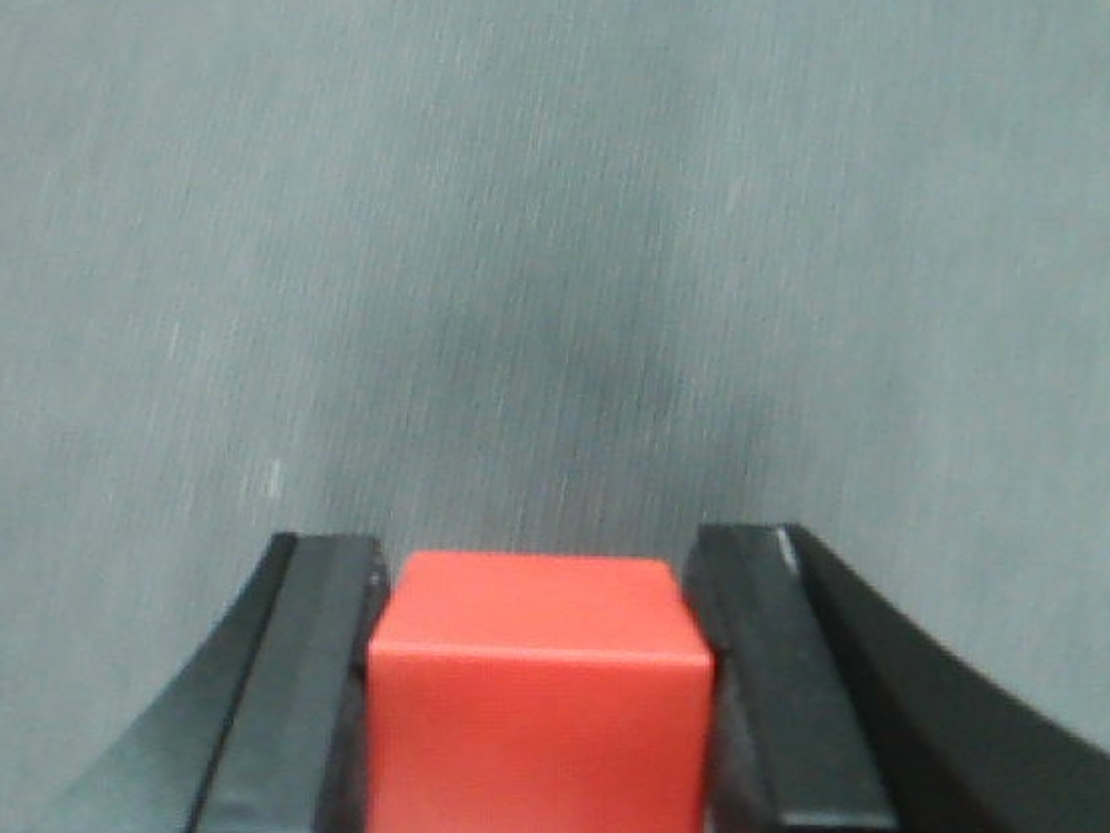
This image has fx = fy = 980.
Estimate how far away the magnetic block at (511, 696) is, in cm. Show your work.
Actual span ≈ 3.2 cm
Edges: (369, 696), (710, 696)
Apparent span = 710 − 369 = 341 px
Distance = focal length × actual span / apparent span = 980 × 3.2 / 341 = 9.2 cm
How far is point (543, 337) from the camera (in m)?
0.261
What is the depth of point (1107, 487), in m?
0.258
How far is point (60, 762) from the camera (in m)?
0.233
